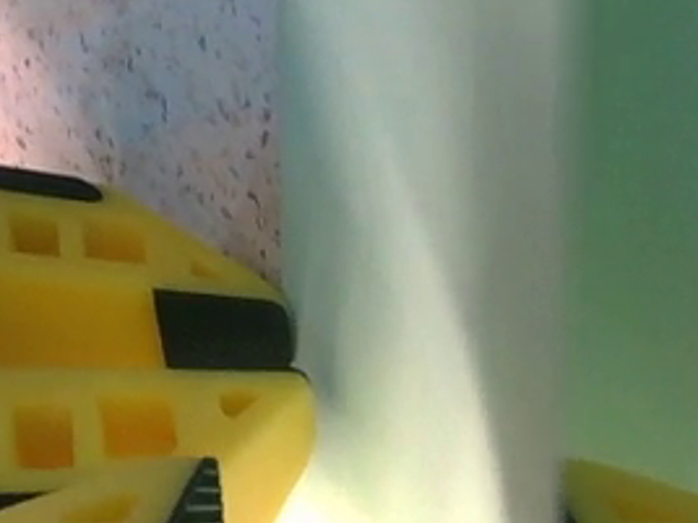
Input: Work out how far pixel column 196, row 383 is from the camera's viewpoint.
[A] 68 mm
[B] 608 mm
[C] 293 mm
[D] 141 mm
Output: D
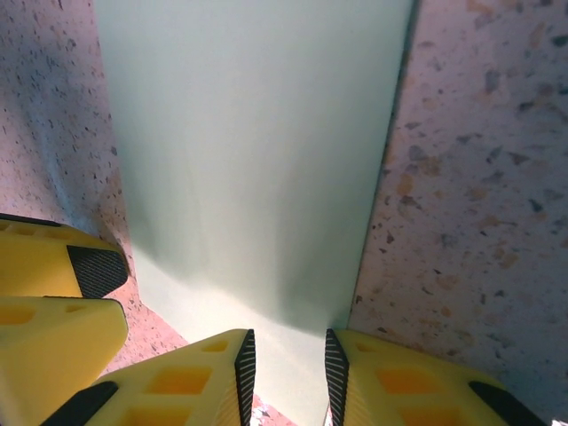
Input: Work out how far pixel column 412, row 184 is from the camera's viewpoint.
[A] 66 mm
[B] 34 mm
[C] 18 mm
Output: A
